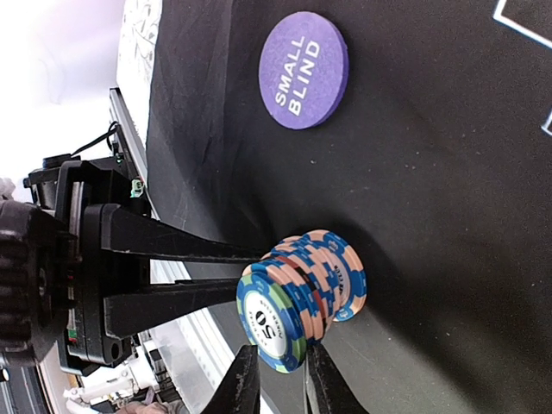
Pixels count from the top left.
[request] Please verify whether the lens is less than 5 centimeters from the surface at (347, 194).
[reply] no
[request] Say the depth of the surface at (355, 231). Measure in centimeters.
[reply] 10.3 centimeters
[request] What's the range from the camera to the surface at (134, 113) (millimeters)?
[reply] 334 millimeters
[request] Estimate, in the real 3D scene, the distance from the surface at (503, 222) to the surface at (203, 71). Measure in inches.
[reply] 6.9 inches
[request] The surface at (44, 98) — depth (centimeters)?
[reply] 40.6 centimeters
